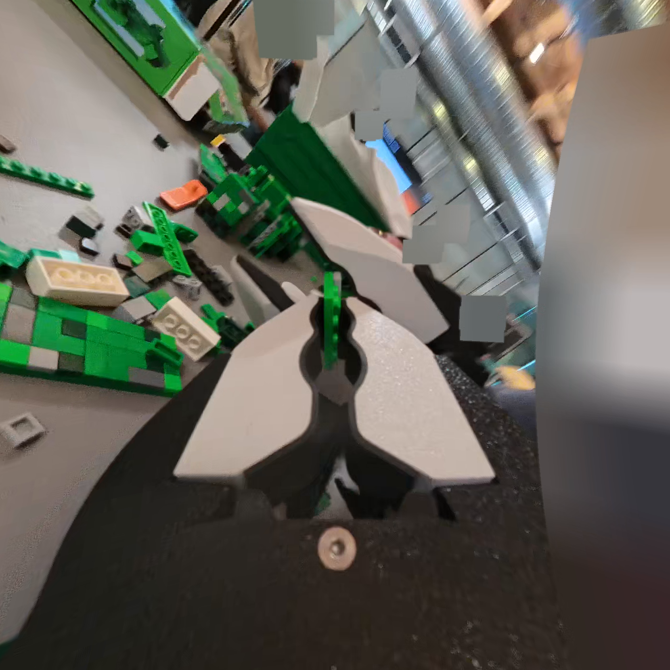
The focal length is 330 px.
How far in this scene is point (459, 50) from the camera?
383.5 cm

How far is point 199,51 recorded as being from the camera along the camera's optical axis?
374mm

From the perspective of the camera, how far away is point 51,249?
0.145 m

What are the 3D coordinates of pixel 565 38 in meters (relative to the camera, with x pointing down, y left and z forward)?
(-2.933, -2.279, 3.122)

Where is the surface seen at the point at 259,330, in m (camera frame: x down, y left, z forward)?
(-0.002, 0.024, 0.104)

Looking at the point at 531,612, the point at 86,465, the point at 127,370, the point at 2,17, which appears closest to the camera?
the point at 531,612

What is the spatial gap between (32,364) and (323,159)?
0.452m

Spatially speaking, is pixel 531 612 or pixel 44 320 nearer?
pixel 531 612

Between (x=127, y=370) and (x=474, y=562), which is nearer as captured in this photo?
(x=474, y=562)

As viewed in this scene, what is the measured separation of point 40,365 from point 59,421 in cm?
2.0

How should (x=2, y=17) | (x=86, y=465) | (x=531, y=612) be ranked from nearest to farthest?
1. (x=531, y=612)
2. (x=86, y=465)
3. (x=2, y=17)

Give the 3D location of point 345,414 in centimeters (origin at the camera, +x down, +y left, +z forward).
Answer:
(4.3, -0.5, 18.0)

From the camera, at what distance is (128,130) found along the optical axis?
0.913ft

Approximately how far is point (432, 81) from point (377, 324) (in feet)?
20.181

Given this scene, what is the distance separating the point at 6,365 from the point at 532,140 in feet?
17.239

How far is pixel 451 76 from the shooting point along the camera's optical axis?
13.899 feet

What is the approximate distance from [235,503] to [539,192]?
217.48 inches

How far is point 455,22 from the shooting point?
3.618 meters

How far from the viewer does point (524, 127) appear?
392.5cm

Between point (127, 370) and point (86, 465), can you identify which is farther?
point (127, 370)

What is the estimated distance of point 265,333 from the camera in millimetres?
103

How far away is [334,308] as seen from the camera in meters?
0.118

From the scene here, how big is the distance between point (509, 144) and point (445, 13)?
66.67 inches
